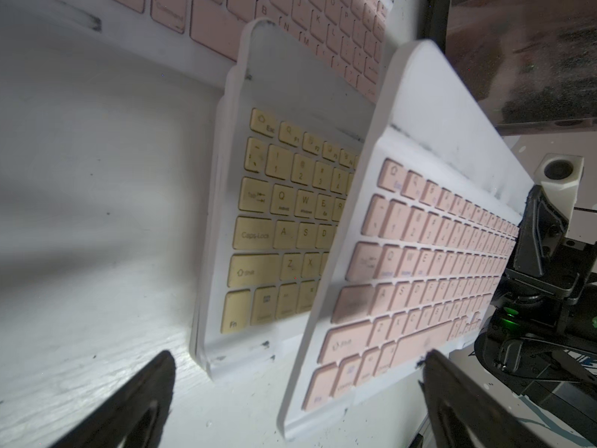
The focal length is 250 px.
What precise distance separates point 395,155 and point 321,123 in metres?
0.069

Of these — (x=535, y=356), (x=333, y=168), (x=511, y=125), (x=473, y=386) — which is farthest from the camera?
(x=535, y=356)

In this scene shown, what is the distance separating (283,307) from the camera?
0.491 feet

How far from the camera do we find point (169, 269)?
5.22 inches

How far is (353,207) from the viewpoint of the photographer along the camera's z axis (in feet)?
0.264

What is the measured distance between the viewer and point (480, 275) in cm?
19.1

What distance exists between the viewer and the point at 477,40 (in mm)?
231

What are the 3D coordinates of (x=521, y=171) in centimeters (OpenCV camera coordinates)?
(15.7, -3.5, 17.7)

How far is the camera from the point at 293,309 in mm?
156

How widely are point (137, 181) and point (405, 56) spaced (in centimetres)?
11.8

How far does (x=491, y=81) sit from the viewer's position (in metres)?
0.240

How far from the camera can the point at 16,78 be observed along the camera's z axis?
3.37 inches

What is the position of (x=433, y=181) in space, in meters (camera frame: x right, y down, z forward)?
(0.057, -0.017, 0.106)

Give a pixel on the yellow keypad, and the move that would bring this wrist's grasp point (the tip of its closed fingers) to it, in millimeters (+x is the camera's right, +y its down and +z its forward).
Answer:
[281,217], offset (-9, -52, 37)

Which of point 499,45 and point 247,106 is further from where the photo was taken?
point 499,45

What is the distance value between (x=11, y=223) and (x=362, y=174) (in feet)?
0.414

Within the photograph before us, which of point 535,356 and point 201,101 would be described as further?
point 535,356

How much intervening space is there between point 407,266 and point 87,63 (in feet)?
0.507
